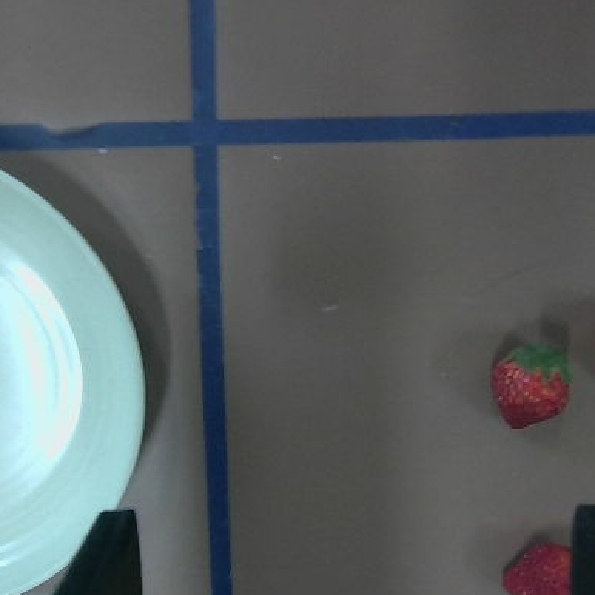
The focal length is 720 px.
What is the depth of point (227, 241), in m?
0.296
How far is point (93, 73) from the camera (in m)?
0.276
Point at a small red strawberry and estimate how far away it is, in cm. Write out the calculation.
Pixel: (531, 381)
Edge pixels: (520, 346), (544, 420)
Apparent size = √((544 - 520)² + (420 - 346)²) = 78 px
Physical size ≈ 3.2 cm
Distance = focal length · physical size / apparent size = 720 · 3.2 / 78 = 29.5 cm
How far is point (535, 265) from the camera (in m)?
0.307
